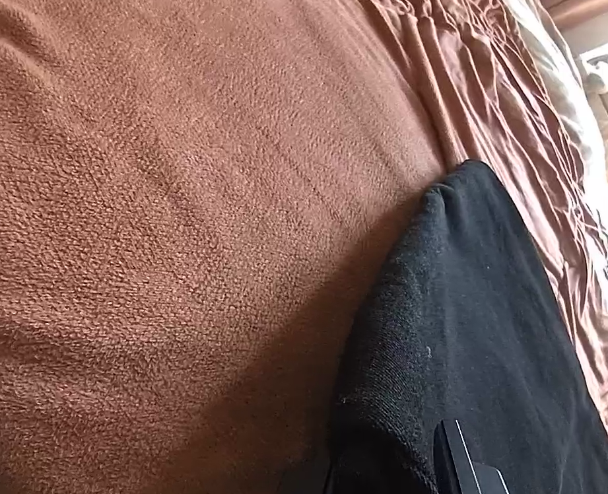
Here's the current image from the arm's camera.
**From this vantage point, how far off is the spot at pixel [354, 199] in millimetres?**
193

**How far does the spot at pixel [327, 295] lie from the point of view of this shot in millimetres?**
155

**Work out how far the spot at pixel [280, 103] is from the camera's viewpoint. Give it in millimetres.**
181

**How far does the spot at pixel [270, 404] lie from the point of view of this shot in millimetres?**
118

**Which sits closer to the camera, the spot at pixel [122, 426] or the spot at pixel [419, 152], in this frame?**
spot at pixel [122, 426]

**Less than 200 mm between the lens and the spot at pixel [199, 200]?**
Yes.

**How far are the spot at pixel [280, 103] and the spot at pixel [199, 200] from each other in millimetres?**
77

